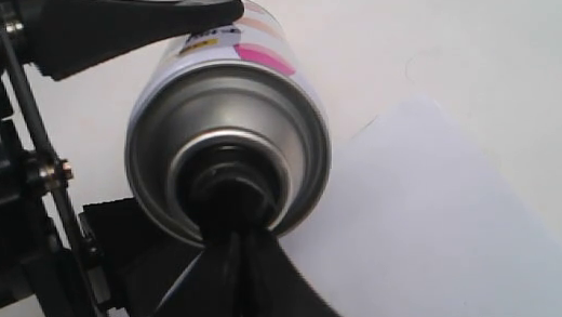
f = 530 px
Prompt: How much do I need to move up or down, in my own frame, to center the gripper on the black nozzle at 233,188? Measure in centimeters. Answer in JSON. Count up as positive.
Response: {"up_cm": 1.9}

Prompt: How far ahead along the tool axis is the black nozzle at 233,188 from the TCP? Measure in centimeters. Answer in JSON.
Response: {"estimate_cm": 1.7}

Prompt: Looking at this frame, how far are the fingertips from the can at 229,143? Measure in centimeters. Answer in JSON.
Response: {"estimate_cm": 3.8}

